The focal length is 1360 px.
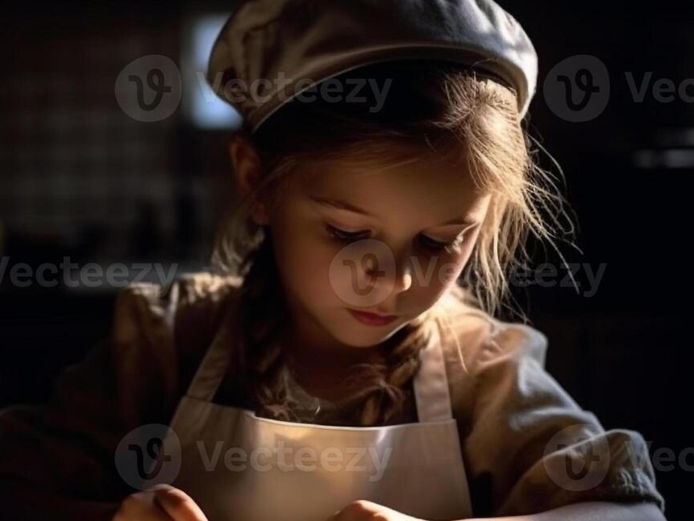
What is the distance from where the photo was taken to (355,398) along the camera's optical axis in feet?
4.19

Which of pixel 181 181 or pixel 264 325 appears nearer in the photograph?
pixel 264 325

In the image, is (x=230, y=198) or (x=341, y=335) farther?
(x=230, y=198)

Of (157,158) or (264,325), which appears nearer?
(264,325)

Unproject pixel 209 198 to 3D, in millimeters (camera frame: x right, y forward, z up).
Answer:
(-340, 3361, 153)

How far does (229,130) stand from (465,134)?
2260mm

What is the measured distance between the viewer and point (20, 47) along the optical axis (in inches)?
131

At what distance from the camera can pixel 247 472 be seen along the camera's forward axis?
122 centimetres

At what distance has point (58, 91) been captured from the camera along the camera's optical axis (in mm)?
3364

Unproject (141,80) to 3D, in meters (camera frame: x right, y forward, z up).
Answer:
(-0.52, 3.42, 0.45)

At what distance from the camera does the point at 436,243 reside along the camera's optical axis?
111 cm

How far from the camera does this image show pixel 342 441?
120 centimetres

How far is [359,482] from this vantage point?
1210mm

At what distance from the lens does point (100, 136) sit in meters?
3.38

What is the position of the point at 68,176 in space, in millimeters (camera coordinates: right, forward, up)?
(-698, 3387, 211)

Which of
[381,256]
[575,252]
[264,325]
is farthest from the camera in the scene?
[575,252]

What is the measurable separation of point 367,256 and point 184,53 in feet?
7.70

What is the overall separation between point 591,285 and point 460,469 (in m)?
1.65

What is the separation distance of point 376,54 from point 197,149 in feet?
7.59

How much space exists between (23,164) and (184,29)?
522 millimetres

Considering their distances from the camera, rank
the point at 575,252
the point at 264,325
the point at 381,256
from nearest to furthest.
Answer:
the point at 381,256
the point at 264,325
the point at 575,252

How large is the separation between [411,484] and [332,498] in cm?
7

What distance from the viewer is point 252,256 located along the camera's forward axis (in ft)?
4.41
